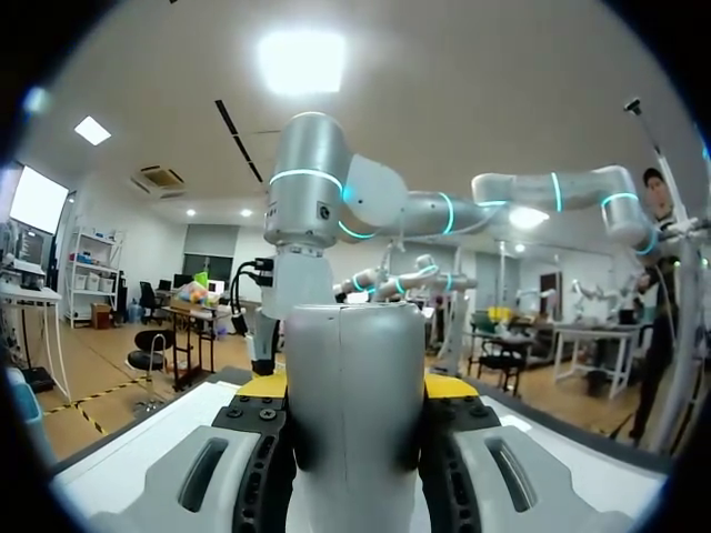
(1) What's the straight distance from the spot at 467,250 over to the spot at 546,221? Measure in cm. No need to be exact. Reply in plain English.
Solution: About 229 cm, straight-line.
(2) If I'm looking through this camera, how far away is the spot at 340,208? Measure in cm. No need to be exact. Reply in plain English.
Solution: The camera is 29 cm from the spot at 340,208.
(3) How far off is the spot at 467,250 from whoever took this picture? Measure in cm. No need to be exact. Reply in plain English.
Solution: I'd estimate 541 cm.
(4) camera distance: the spot at 388,97 less than the spot at 300,77?
Solution: nope
(5) Depth to the spot at 239,99, please. Measure in cm. No need to be exact. Reply in plain English.
Solution: I'd estimate 149 cm.
(6) Tell me how far it is between the spot at 239,99 and the spot at 517,290. Measure in cm. No need to be exact. Reply in plain English.
Solution: They're about 581 cm apart.
